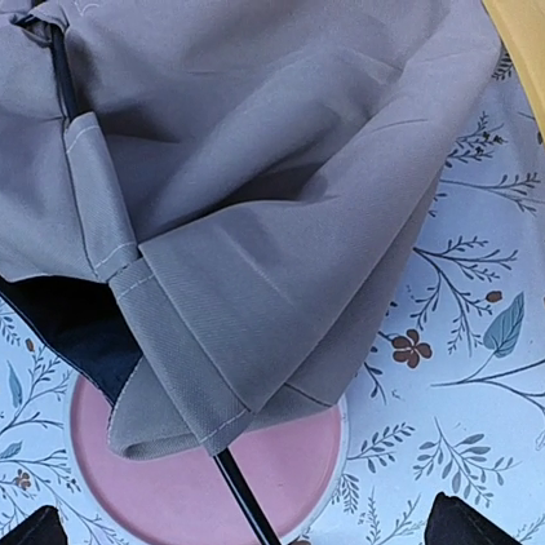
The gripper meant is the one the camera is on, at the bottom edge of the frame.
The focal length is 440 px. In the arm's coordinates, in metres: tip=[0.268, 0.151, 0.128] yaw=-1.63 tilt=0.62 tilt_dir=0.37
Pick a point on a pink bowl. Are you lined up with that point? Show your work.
Pink bowl: at (173, 503)
Spot straight below the gripper: (304, 460)
Error right in the picture ≈ -0.055 m
Error up in the picture ≈ -0.020 m
Picture right, in the arm's axes = (cos(yaw), sin(yaw)) = (cos(-1.63), sin(-1.63)) = (-0.059, -0.998)
Picture up, in the arm's axes = (-sin(yaw), cos(yaw)) = (0.998, -0.059)
Move = error right × picture right + error up × picture up = -0.055 × (-0.059, -0.998) + (-0.020) × (0.998, -0.059) = (-0.017, 0.056) m
New position = tip + move = (0.268, 0.151) + (-0.017, 0.056) = (0.251, 0.207) m
Distance to move = √((-0.017)² + 0.056²) = 0.059 m
Lined up (within 0.02 m)? 0.059 ≥ 0.02, so no
